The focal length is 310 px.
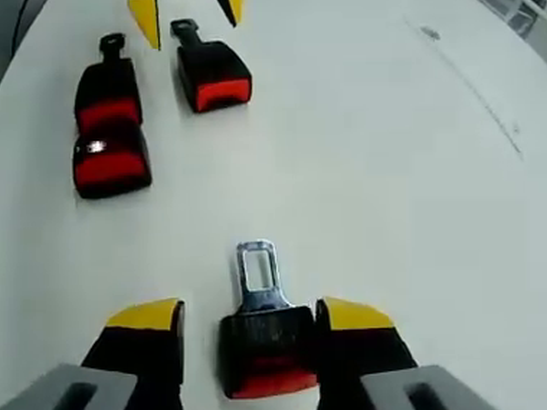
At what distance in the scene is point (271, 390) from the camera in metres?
0.13

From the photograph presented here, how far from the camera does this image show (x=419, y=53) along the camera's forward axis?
1.197 ft

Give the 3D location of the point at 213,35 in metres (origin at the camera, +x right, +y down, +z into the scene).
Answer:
(-0.061, -0.184, 0.291)

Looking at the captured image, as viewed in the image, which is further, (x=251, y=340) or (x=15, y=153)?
(x=15, y=153)

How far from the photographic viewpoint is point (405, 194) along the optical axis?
22.9cm

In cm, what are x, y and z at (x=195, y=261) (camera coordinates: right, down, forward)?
(-4.5, 3.4, 17.4)

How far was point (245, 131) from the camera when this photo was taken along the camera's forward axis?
23.0 cm

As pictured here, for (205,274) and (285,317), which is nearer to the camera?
(285,317)

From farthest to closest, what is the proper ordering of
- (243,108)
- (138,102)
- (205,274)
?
(243,108)
(138,102)
(205,274)

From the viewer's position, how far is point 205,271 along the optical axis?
0.564ft

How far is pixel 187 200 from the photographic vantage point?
0.19 meters

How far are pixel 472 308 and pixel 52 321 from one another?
284 mm

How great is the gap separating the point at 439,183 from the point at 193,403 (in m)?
0.25

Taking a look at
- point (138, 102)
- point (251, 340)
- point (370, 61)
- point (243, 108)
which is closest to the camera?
point (251, 340)

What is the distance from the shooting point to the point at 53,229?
0.16 meters

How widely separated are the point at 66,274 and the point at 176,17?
30.8 cm

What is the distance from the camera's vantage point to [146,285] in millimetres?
160

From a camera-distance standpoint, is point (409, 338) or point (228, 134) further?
point (228, 134)

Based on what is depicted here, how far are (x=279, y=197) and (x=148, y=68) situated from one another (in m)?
0.18

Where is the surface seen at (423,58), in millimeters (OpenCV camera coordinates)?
(221, -200, 361)

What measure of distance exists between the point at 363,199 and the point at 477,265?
118mm

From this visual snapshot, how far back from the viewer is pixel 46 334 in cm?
12.9

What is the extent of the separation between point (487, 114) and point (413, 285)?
0.987 ft
